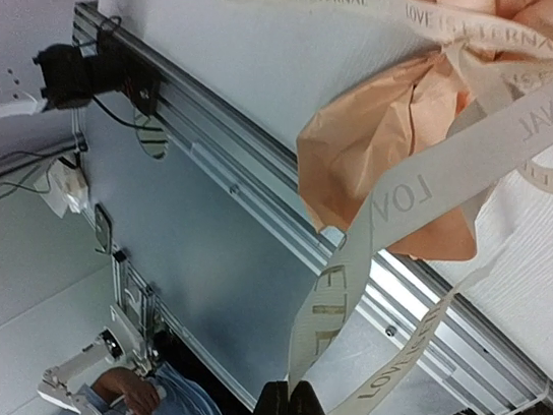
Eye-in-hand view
(1) I need to know which of pixel 410,9 and pixel 150,379 is farther from the camera.
Solution: Pixel 150,379
(2) Tell me the distance between the camera and pixel 536,61. No need to be exact.
Solution: 145 millimetres
(3) Camera distance of pixel 28,233? No need to be exact.
Solution: 1145 millimetres
